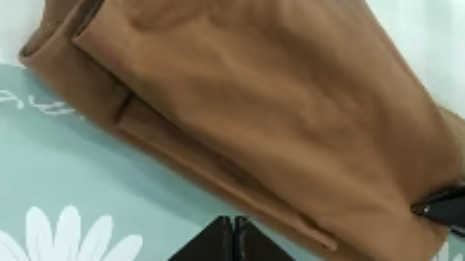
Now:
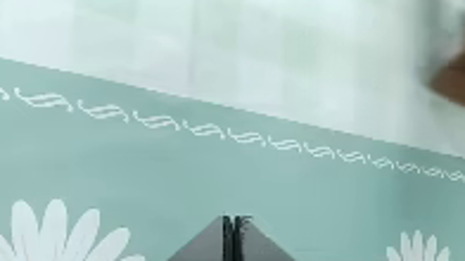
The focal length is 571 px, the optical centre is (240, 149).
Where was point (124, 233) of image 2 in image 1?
[136, 240]
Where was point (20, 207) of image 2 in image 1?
[34, 214]
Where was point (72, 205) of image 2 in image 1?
[85, 212]
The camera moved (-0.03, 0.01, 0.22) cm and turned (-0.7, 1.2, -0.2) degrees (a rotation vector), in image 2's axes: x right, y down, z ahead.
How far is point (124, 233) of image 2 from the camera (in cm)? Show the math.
In image 1: (136, 240)
Lens distortion: small
With the camera's turn undone = (136, 240) rotated by (0.7, -1.2, 0.2) degrees = (123, 233)
Parallax in x = 123 - 124 = -1 px, too small to triangulate
Depth by eye ~ 33.3 cm
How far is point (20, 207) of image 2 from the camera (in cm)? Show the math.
In image 1: (34, 214)
Lens distortion: small
With the camera's turn undone = (34, 214) rotated by (0.7, -1.2, 0.2) degrees = (20, 207)
Parallax in x = 20 - 20 = 0 px, too small to triangulate
Depth by eye ~ 29.9 cm
